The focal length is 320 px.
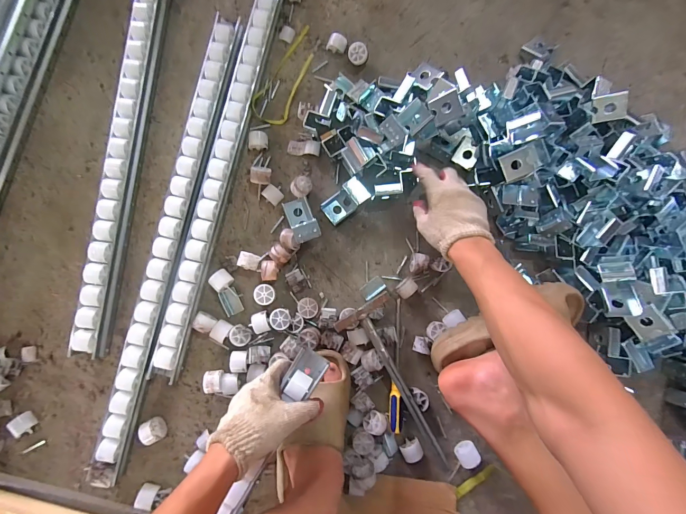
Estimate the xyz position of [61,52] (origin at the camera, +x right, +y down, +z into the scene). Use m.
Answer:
(-0.517, -0.376, 0.591)

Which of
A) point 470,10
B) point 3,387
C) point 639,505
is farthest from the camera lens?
point 470,10

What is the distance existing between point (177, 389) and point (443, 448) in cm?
46.4

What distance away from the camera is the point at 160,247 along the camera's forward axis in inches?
21.02

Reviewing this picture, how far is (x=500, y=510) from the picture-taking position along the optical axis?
54.5cm

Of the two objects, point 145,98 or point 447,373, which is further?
point 145,98

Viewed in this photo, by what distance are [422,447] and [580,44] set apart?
827 millimetres

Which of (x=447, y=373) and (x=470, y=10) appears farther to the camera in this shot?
(x=470, y=10)

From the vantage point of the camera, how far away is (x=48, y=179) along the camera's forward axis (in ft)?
1.85

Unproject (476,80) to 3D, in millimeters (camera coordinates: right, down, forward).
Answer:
(259, -342, 623)

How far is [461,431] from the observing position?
0.56 meters

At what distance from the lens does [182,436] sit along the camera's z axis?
546mm

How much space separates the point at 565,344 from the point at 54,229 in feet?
2.54

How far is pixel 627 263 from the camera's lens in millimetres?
516

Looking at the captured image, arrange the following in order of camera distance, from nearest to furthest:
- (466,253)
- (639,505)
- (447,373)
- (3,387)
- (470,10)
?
(639,505) → (466,253) → (447,373) → (3,387) → (470,10)

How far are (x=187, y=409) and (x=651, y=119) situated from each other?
96.9 cm

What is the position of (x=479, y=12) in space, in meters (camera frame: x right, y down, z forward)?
(0.271, -0.486, 0.642)

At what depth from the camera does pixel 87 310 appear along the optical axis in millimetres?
520

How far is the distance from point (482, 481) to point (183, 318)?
0.56 m

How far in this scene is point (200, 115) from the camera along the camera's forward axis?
0.55 metres

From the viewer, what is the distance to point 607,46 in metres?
0.65

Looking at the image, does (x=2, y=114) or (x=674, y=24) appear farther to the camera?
(x=674, y=24)

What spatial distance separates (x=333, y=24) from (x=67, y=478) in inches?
36.50
